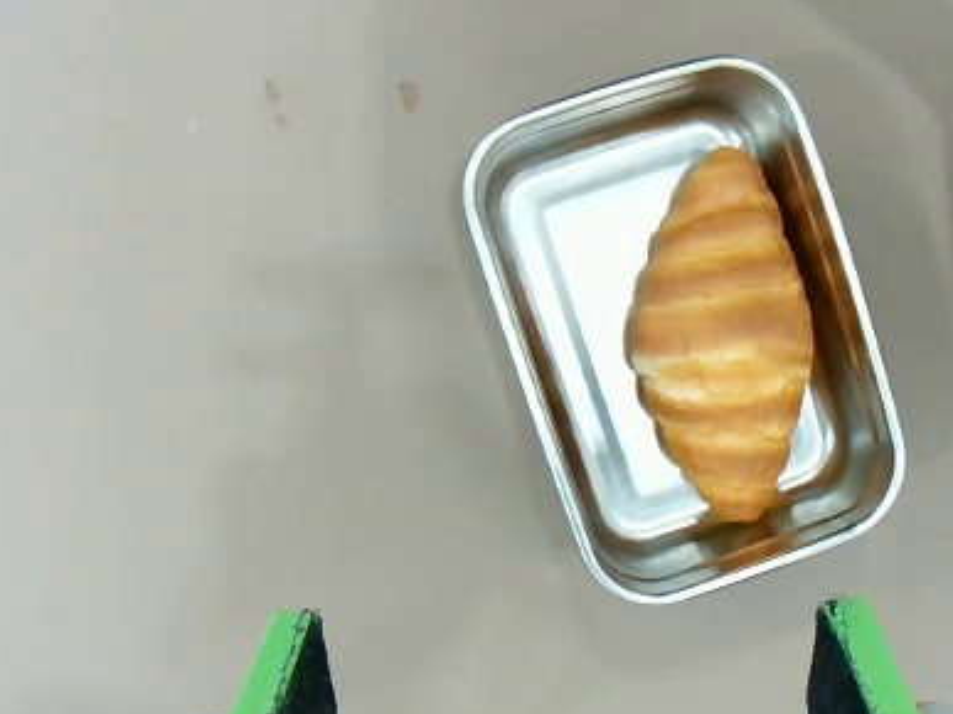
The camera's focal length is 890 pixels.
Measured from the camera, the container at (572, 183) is 14.0 inches away.
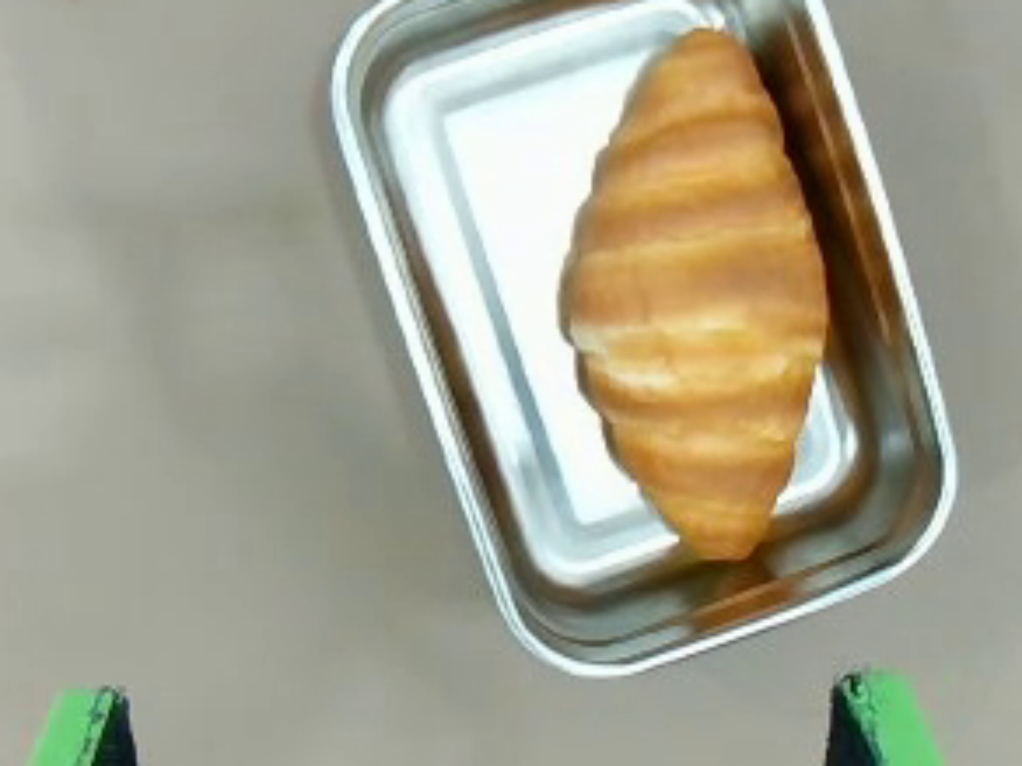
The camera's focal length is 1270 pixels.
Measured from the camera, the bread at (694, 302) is 12.6 inches away.
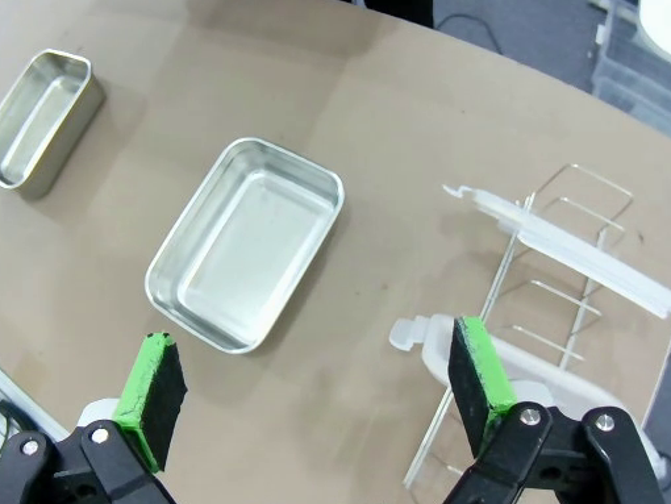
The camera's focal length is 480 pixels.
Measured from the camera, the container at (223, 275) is 18.4 inches away.
